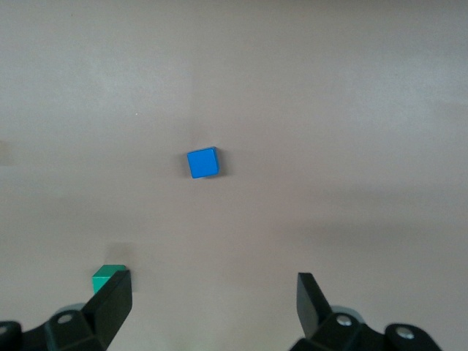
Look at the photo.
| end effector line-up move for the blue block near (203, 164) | Left 0.045 m, up 0.041 m. |
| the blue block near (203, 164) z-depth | 0.524 m. |
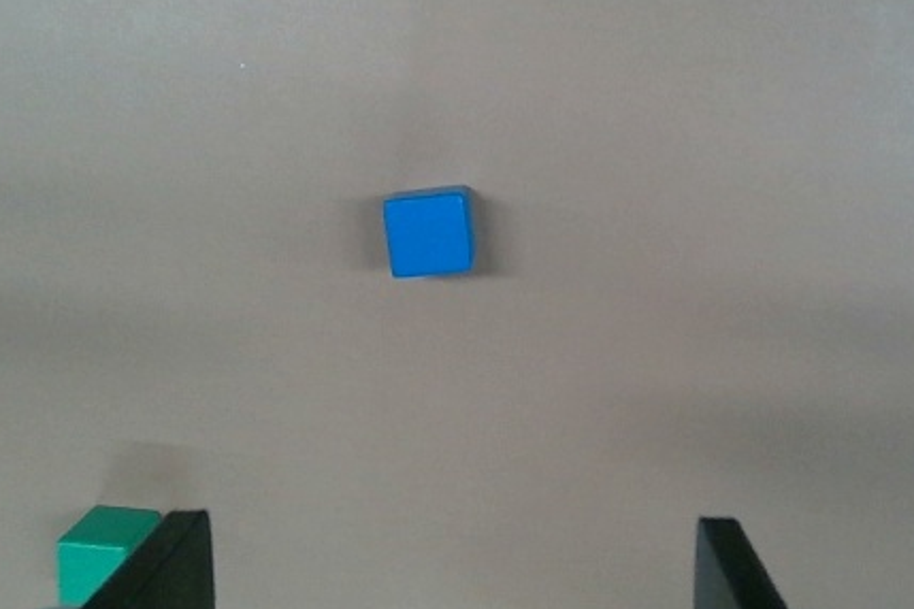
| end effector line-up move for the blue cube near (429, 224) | Left 0.039 m, up 0.028 m. |
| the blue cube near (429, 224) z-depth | 0.506 m. |
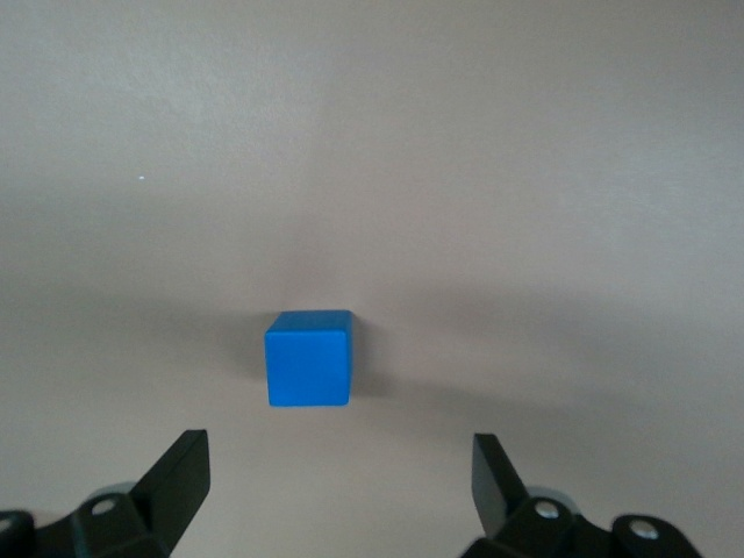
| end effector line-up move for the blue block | Left 0.029 m, up 0.011 m. |
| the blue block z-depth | 0.266 m. |
